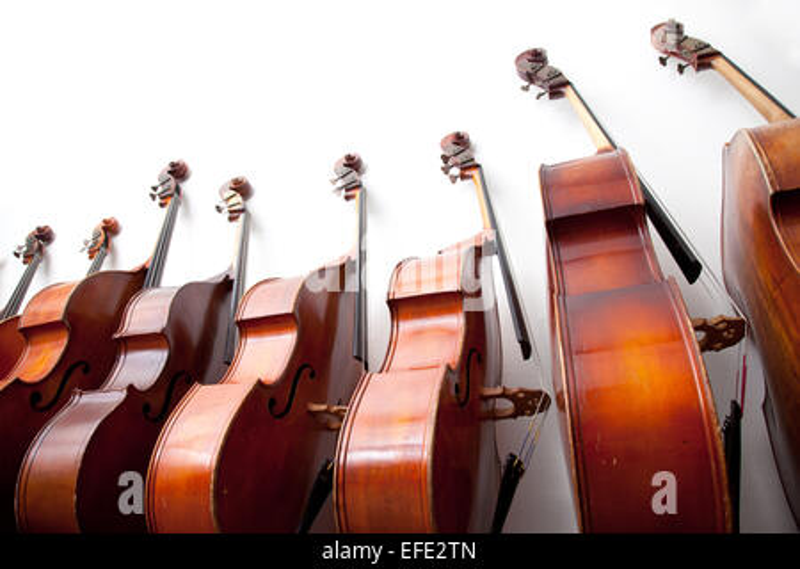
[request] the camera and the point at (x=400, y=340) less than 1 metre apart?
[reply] No
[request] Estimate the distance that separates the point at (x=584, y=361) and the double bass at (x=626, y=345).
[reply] 0.15 metres
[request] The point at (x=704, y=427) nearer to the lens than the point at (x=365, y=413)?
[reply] Yes
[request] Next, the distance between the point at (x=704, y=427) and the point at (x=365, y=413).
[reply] 1.11 metres
